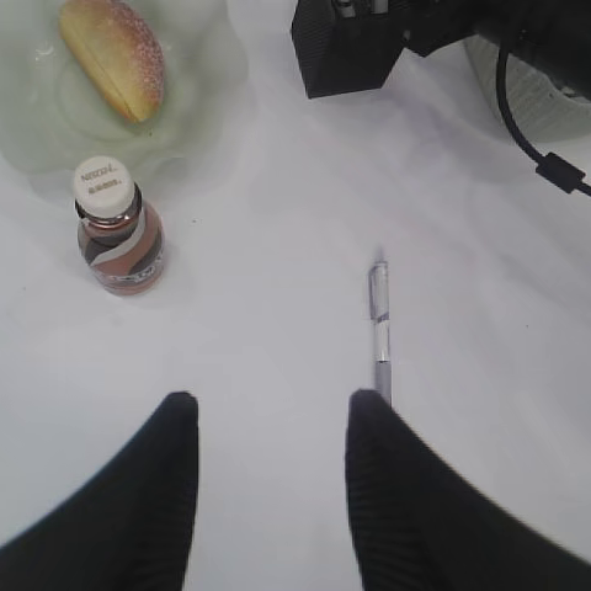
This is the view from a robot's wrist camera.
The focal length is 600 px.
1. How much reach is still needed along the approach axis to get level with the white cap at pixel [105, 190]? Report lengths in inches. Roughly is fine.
About 9 in, forward only.
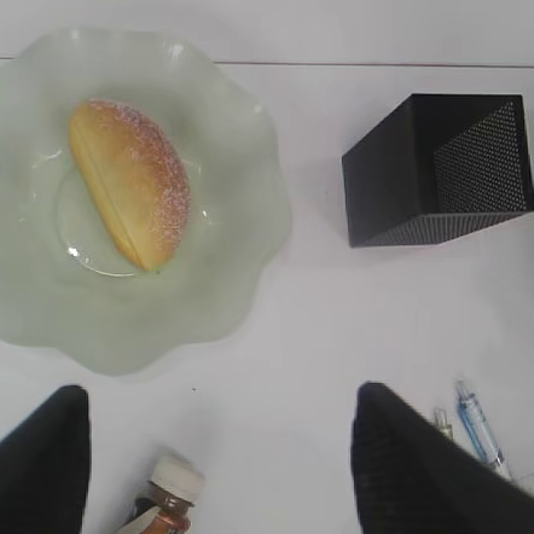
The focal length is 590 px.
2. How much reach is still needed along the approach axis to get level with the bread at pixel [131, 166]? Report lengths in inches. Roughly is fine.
About 10 in, forward only.
